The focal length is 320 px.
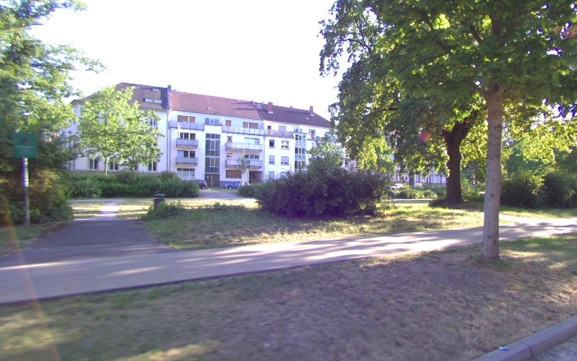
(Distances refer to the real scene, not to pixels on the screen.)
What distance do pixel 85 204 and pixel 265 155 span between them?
3974 cm

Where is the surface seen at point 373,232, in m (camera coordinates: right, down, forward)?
(2.23, 1.31, 8.29)

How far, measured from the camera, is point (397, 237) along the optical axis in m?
7.48

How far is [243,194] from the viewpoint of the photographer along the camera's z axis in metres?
28.6

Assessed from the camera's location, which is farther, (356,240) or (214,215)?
(214,215)

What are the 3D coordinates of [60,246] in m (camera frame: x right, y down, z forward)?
(-4.20, 1.16, 5.85)

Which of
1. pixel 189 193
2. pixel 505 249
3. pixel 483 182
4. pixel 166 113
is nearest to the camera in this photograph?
pixel 483 182

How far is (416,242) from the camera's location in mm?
6884

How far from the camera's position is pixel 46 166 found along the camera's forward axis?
788cm

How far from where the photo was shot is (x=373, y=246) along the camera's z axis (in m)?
6.43

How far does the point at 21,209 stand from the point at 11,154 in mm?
1291

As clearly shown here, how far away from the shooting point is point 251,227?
7985 millimetres

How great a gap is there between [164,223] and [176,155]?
149 ft

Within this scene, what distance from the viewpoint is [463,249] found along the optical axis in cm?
622

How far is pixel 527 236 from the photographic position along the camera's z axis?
7920 millimetres

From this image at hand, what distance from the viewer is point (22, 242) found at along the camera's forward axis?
5867 millimetres

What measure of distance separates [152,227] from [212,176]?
46321 mm

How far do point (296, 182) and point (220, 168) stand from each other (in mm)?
45078

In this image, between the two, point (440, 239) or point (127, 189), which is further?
point (127, 189)

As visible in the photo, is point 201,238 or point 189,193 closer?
point 201,238

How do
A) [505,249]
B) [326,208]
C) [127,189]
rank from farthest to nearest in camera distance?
[127,189], [326,208], [505,249]

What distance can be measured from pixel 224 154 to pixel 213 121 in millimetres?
7260

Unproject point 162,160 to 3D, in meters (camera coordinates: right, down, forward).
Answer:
(-19.58, -2.88, 49.53)
